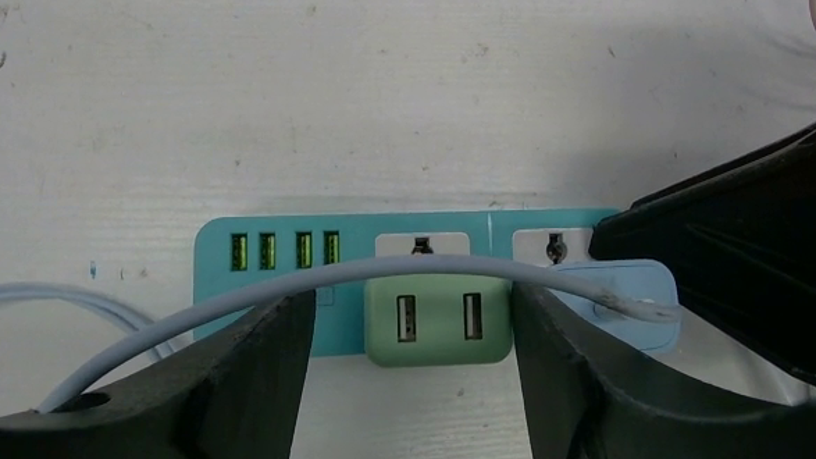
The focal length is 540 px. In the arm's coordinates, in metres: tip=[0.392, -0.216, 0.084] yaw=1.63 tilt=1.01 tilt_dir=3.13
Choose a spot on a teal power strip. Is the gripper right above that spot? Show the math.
Teal power strip: at (232, 246)
Spot straight below the gripper: (414, 288)
Gap right in the image: about -0.059 m
Gap up in the image: about 0.015 m
Image right, in the arm's axes = (cos(yaw), sin(yaw)) = (cos(1.63), sin(1.63)) = (-0.059, 0.998)
Image up, in the arm's axes = (-sin(yaw), cos(yaw)) = (-0.998, -0.059)
Move = gap right * image right + gap up * image up = -0.059 * (-0.059, 0.998) + 0.015 * (-0.998, -0.059) = (-0.011, -0.060) m
New position = tip + move = (0.392, -0.216) + (-0.011, -0.060) = (0.381, -0.276) m
Distance to move = sqrt((-0.011)^2 + (-0.060)^2) = 0.061 m
Lined up (within 0.02 m)? 0.061 >= 0.02, so no
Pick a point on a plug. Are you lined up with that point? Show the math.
Plug: at (424, 320)
Spot straight below the gripper: (414, 288)
Gap right in the image: about 0.003 m
Gap up in the image: about -0.008 m
Image right, in the arm's axes = (cos(yaw), sin(yaw)) = (cos(1.63), sin(1.63)) = (-0.059, 0.998)
Image up, in the arm's axes = (-sin(yaw), cos(yaw)) = (-0.998, -0.059)
Move = gap right * image right + gap up * image up = 0.003 * (-0.059, 0.998) + (-0.008) * (-0.998, -0.059) = (0.008, 0.003) m
New position = tip + move = (0.392, -0.216) + (0.008, 0.003) = (0.400, -0.213) m
Distance to move = sqrt(0.008^2 + 0.003^2) = 0.009 m
Lined up (within 0.02 m)? 0.009 < 0.02, so yes
